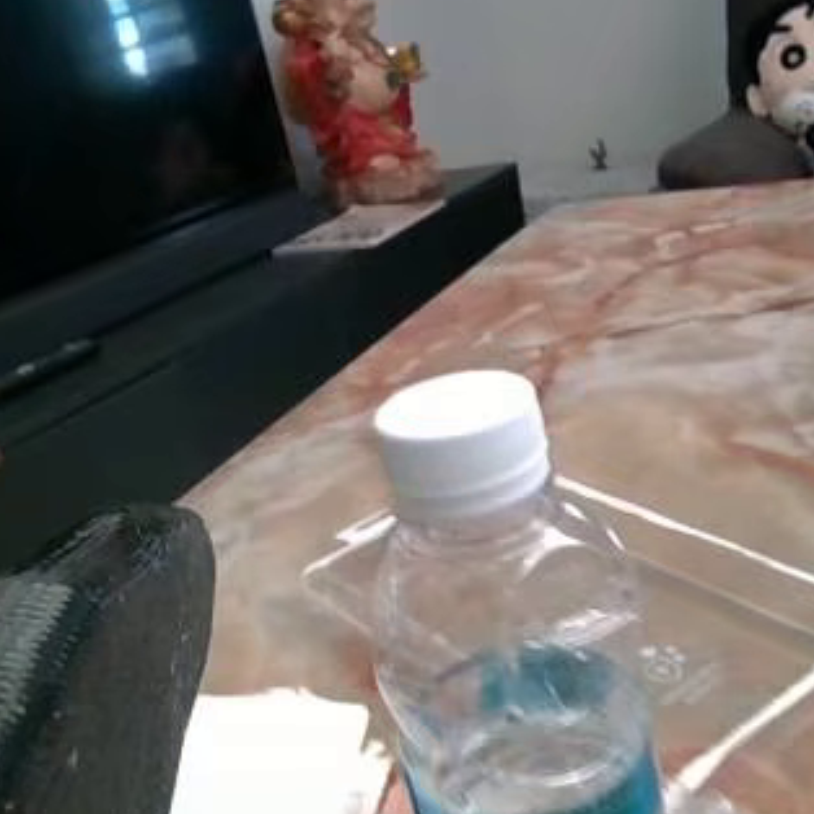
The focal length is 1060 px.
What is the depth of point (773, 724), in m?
0.282
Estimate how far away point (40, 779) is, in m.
0.061
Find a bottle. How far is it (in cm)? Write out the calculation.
Position in the image: (509, 644)
Endpoints: (391, 715), (639, 686)
Size in the image = sqrt((639 - 391)^2 + (715 - 686)^2) = 250 px
True size ≈ 4.9 cm
Depth = focal length * true size / size in the image = 1060 * 4.9 / 250 = 20.8 cm
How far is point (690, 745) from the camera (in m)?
0.279
